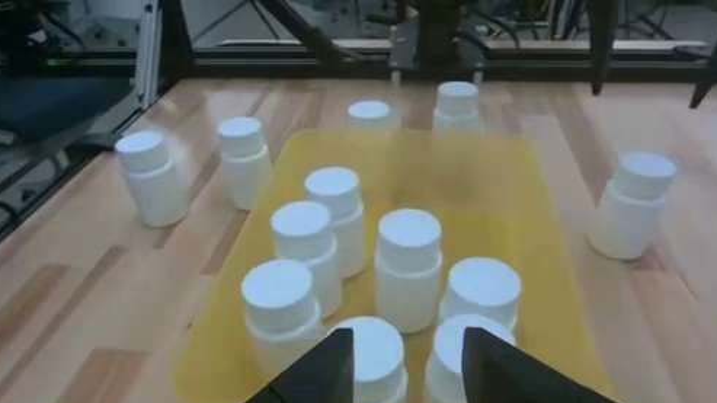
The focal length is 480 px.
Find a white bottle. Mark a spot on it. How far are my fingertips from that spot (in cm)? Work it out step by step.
Where the fingertips would meet: pixel (410, 345), depth ~ 10.9 cm
White bottle: pixel (150, 175), depth ~ 36.8 cm
Ahead = object depth - fingertip depth = 36.8 - 10.9 = 25.9 cm
Right of the fingertips ~ -17.7 cm
Down from the fingertips ~ -8.8 cm
Total distance = sqrt(ahead**2 + right**2 + down**2) = sqrt(25.9**2 + (-17.7)**2 + (-8.8)**2) = 32.6 cm
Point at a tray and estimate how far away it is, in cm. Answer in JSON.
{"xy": [464, 175], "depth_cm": 38.8}
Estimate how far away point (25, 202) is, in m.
0.434
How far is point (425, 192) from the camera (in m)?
0.405
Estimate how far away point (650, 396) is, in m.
0.262
